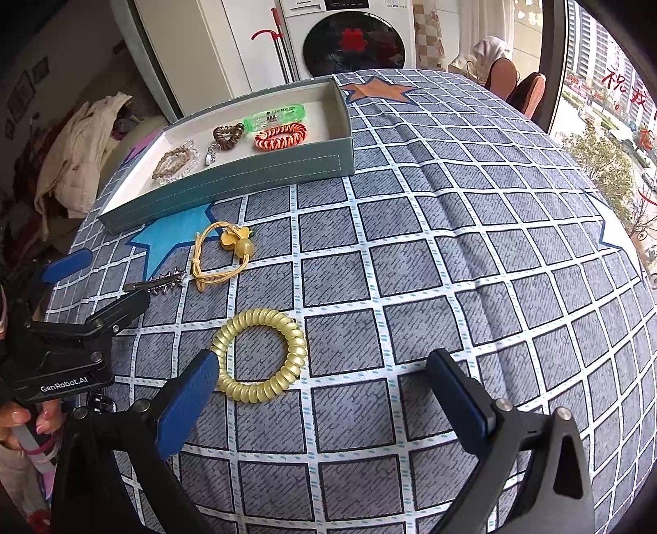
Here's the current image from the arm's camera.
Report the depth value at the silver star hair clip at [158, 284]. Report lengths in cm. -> 16.7
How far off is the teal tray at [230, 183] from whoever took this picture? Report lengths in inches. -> 7.6
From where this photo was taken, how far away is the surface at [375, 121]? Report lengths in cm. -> 24.1
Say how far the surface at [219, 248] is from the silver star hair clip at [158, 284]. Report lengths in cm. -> 5.7
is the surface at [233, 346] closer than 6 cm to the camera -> nope
